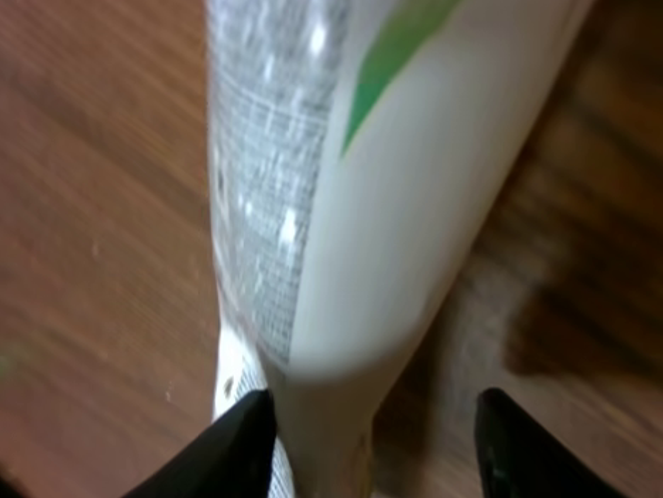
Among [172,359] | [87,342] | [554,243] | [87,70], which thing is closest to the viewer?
[554,243]

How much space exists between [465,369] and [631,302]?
0.128 feet

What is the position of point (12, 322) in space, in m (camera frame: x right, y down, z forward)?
(-0.136, 0.032, 0.210)

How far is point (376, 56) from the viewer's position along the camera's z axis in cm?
6.3

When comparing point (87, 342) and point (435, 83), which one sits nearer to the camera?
point (435, 83)

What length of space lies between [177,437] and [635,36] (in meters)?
0.19

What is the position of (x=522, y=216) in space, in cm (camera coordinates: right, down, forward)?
(3.7, -0.6, 8.5)

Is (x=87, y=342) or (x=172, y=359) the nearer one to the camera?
(x=172, y=359)

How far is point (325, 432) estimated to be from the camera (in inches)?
3.48

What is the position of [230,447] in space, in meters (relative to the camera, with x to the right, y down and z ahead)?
(-0.015, 0.030, 0.071)

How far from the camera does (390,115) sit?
0.07m

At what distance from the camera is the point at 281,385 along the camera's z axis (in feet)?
0.29

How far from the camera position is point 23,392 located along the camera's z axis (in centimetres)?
23.7

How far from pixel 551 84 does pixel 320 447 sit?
79mm

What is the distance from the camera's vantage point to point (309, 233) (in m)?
0.08

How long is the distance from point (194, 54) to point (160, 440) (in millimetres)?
152

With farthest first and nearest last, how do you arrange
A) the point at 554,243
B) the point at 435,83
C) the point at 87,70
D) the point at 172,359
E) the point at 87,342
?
the point at 87,342
the point at 172,359
the point at 87,70
the point at 554,243
the point at 435,83

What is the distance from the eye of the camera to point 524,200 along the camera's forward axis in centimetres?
8.3

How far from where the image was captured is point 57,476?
265 mm

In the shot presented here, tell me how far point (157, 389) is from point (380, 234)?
0.14 metres

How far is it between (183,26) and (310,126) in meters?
0.05

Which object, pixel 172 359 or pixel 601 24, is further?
pixel 172 359

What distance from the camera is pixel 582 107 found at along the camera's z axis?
7.3 centimetres
